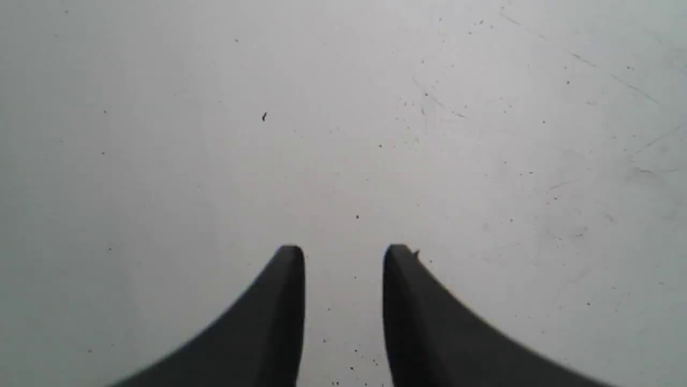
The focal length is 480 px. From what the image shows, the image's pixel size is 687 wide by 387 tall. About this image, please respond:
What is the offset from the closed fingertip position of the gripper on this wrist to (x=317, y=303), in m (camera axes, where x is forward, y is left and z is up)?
(0.112, 0.012, -0.037)

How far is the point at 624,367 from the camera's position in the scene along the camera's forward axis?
267 millimetres

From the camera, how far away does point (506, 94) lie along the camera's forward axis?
0.762 ft

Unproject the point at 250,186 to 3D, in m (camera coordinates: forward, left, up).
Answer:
(0.219, 0.040, -0.010)

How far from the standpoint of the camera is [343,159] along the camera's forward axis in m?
0.224

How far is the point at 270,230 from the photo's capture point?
0.735ft

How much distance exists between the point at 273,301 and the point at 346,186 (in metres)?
0.140

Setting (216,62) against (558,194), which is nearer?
(216,62)

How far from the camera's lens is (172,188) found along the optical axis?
0.702 feet

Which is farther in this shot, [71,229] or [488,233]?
[488,233]

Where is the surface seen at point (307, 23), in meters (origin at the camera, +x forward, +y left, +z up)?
(0.212, 0.013, 0.062)

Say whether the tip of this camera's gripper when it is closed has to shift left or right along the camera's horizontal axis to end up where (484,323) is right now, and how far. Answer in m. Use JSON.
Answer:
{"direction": "right", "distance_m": 0.023}

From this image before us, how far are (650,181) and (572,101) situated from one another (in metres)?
0.063

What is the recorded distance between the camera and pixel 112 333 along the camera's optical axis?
0.220 metres

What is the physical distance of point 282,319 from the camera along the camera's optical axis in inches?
3.25

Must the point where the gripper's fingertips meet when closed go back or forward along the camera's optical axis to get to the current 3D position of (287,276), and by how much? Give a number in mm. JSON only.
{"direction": "back", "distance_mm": 23}

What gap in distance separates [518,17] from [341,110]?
0.308 feet

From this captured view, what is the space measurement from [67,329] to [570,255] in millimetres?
244

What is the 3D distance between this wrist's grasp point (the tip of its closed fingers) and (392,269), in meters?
0.021

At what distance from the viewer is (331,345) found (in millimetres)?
238

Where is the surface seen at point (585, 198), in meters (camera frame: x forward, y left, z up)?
(0.248, -0.126, -0.017)

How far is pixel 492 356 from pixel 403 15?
177 mm

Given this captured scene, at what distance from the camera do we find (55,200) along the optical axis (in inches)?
8.15

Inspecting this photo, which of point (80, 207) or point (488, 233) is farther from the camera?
point (488, 233)

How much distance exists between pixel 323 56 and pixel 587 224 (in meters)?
0.160
